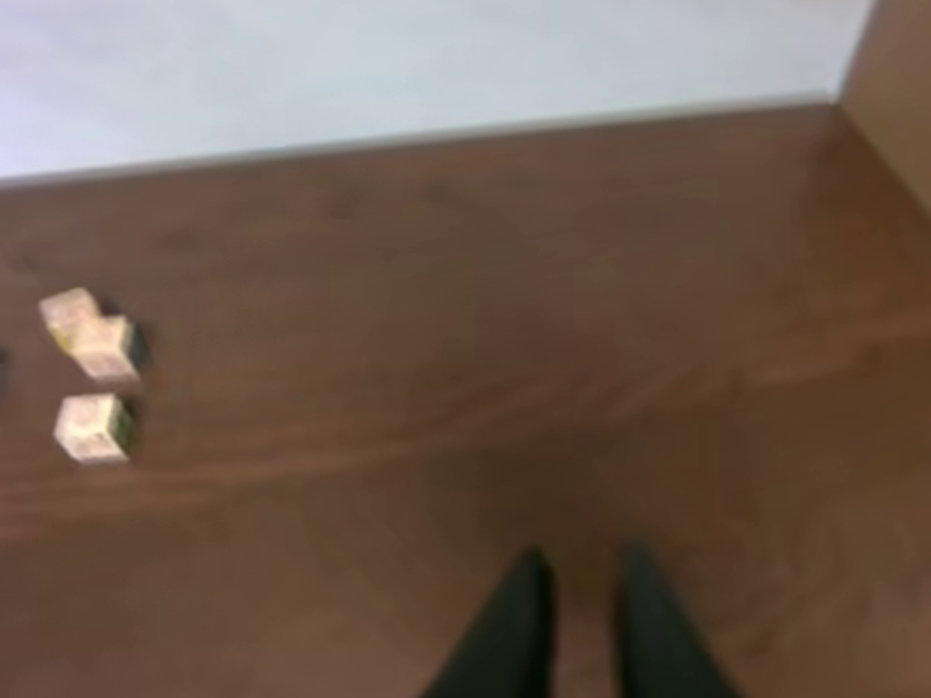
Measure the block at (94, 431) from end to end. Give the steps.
Real span ≈ 4.2 cm
Edge pixels: (94, 396), (94, 461)
Span in the image = 461 - 396 = 65 px
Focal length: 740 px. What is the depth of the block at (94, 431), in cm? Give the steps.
Distance from the camera = focal length · real span / span in the image = 740 · 4.2 / 65 = 47.8 cm
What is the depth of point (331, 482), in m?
0.474
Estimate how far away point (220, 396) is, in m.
0.508
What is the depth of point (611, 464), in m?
0.502
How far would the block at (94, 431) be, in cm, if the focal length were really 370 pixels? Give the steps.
Distance from the camera = focal length · real span / span in the image = 370 · 4.2 / 65 = 23.9 cm
